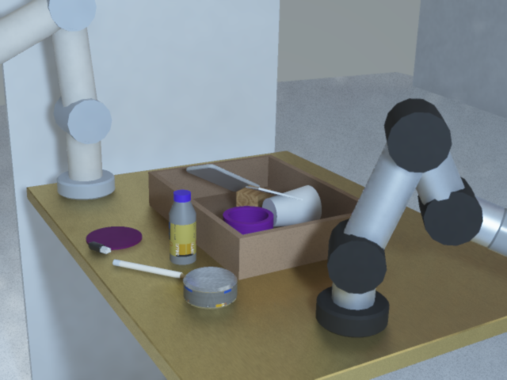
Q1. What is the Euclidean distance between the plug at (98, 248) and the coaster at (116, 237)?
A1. 0.07 m.

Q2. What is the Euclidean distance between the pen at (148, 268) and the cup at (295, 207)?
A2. 0.32 m.

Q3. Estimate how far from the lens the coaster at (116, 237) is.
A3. 1.33 m.

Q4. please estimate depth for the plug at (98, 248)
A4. 1.26 m.

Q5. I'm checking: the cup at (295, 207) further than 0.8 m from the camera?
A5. Yes.

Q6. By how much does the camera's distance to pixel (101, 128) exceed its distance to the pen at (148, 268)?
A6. 0.31 m.

